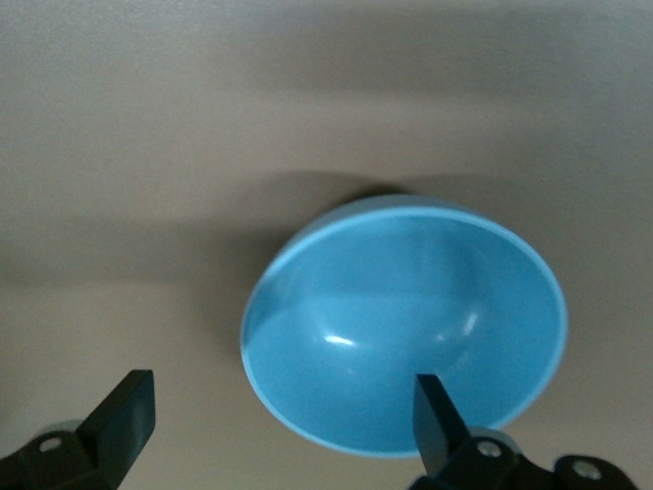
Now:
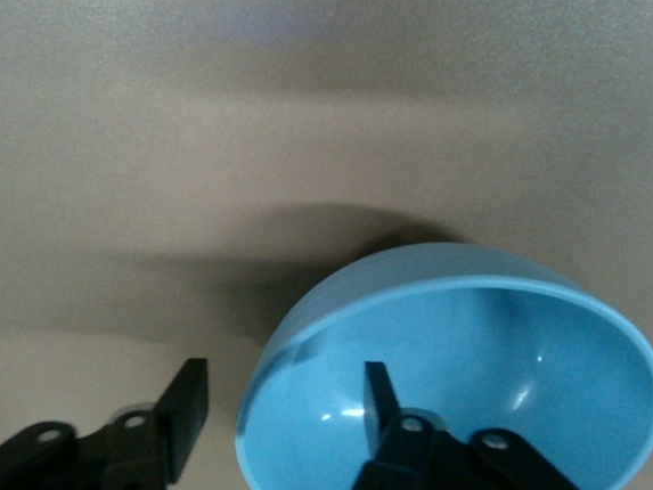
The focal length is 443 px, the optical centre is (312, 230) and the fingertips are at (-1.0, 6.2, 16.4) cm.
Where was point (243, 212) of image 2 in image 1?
[248, 178]
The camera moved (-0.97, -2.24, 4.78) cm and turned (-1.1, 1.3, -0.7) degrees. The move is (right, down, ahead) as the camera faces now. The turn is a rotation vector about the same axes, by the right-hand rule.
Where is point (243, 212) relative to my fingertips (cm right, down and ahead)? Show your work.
Match in image 1: (248, 178)
Lens distortion: small
With the camera's turn undone = (248, 178) rotated by (1.1, -1.3, 0.7) degrees = (238, 168)
Disparity in y = 168 - 212 = -44 px
Pixels from centre = 168 - 230 = -62 px
Depth = (focal length * move down - pixels from centre * move ahead) / disparity = (443 * (-2.24) - (-62) * 4.78) / (-44) = (-992.32 - (-296.36)) / (-44) = -695.96 / (-44) = 15.8 cm
Right of the camera = (x - centre x) * depth / focal length = (243 - 312) * 15.8 / 443 = -2.5 cm
Down from the camera = (y - centre y) * depth / focal length = (212 - 230) * 15.8 / 443 = -0.6 cm
From the fingertips = (right, down, depth) - fingertips = (-2.5, -0.6, 15.8) - (-1.0, 6.2, 16.4) = (-1.5, -6.8, -0.6) cm
Between the fingers? no
